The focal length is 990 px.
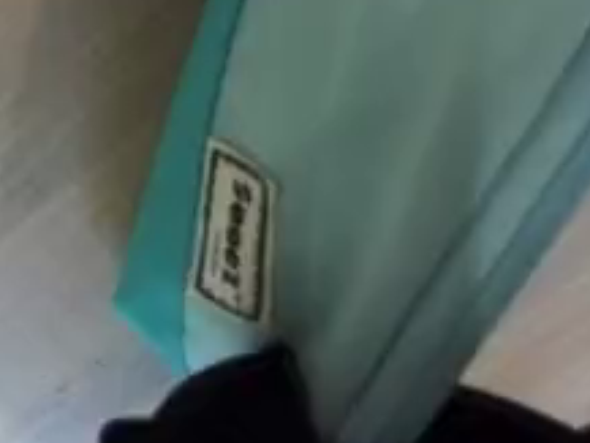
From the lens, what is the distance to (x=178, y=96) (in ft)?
0.719

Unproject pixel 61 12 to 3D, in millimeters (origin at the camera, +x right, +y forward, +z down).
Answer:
(-51, 215, -46)

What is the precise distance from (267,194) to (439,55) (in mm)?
39

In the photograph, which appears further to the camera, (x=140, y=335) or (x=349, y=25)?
(x=140, y=335)

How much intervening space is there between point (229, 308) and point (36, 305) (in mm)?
73

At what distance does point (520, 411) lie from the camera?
18.1 centimetres

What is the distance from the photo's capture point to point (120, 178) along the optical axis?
0.237 meters

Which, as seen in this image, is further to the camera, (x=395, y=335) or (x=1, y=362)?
(x=1, y=362)

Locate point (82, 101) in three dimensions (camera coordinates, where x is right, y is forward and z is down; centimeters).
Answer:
(-4.8, 22.5, -2.8)

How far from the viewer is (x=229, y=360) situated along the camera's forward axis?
7.08 inches

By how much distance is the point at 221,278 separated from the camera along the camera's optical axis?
19.3cm

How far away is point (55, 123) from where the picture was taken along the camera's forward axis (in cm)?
22.5

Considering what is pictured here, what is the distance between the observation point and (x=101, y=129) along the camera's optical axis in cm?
23.0

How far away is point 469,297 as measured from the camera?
0.164 metres

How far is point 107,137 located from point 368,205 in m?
0.081

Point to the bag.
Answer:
(441,77)

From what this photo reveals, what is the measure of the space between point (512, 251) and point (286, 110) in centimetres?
4.9
